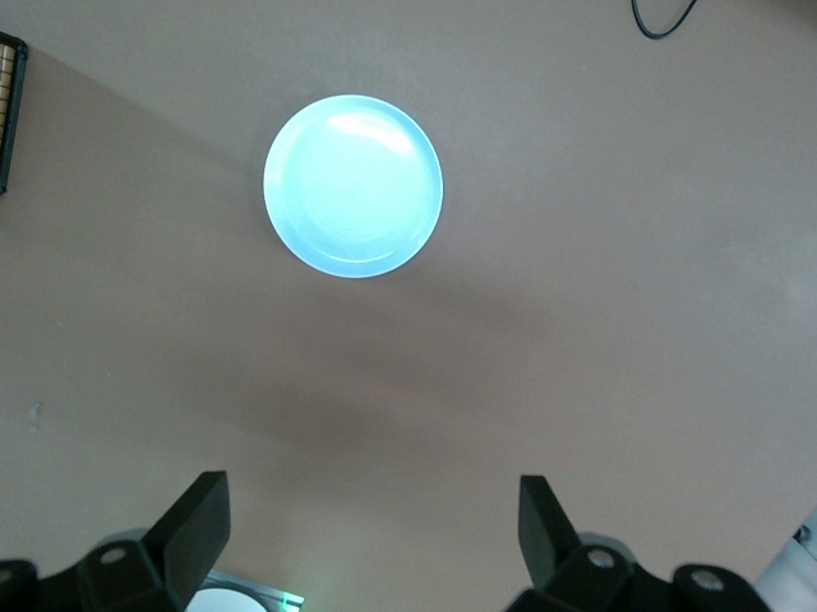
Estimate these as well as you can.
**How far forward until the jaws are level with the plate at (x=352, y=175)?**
15 inches.

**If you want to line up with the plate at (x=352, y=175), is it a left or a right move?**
Left.

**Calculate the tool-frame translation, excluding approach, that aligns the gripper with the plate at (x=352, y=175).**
2 inches left and 6 inches up.

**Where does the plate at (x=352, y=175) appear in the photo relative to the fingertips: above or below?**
Above.

